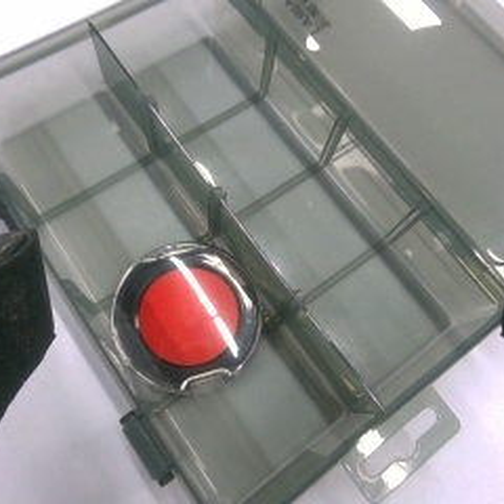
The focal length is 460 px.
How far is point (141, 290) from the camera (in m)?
0.187
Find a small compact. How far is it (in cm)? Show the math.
Position in the image: (185, 322)
Endpoints: (112, 318), (259, 318)
Size in pixels = 259 - 112 = 147 px
Real size ≈ 6.0 cm
Distance = focal length * real size / size in pixels = 460 * 6.0 / 147 = 18.8 cm
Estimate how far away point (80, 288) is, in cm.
19.4
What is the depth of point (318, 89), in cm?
20.2
